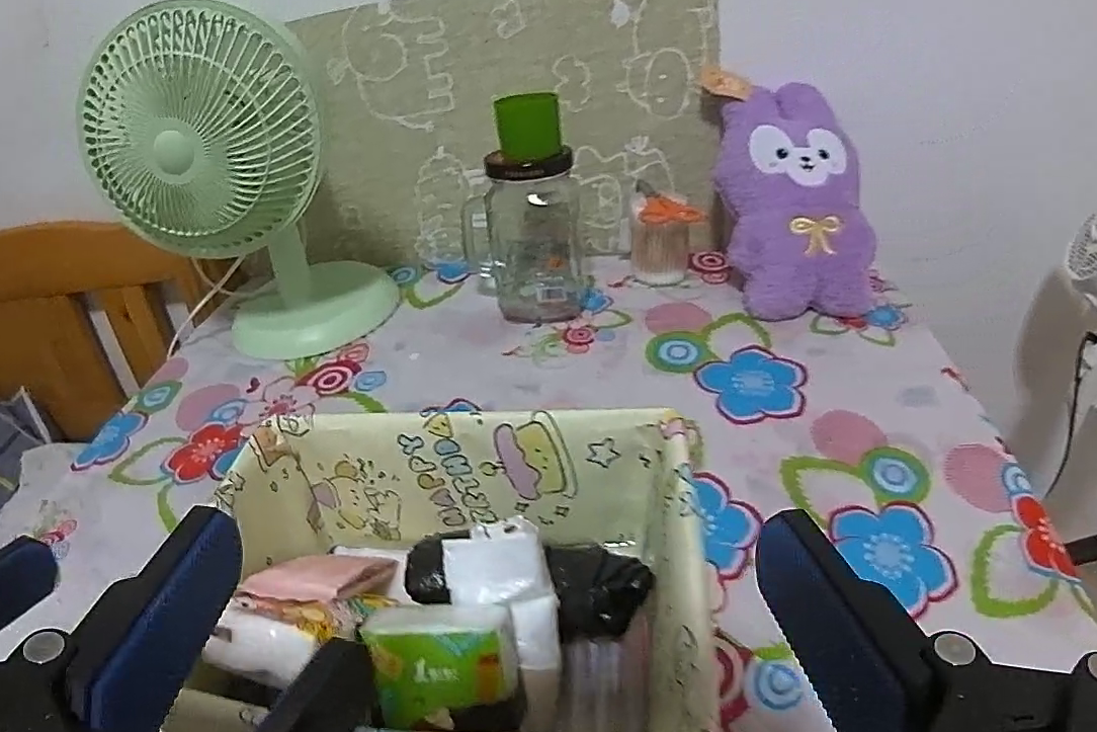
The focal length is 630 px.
Input: Would the purple plush rabbit at (803, 243) mostly fit inside a crop of the image's right half? Format: JSON
Output: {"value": "yes"}
Input: After a horizontal flip of the picture, would the purple plush rabbit at (803, 243) sit further to the left or right than the green lid at (527, 119)? Format: JSON
Output: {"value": "left"}
Input: Which is nearer to bumping into the top border of the picture: the purple plush rabbit at (803, 243) or the green lid at (527, 119)? Format: JSON
Output: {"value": "the green lid"}
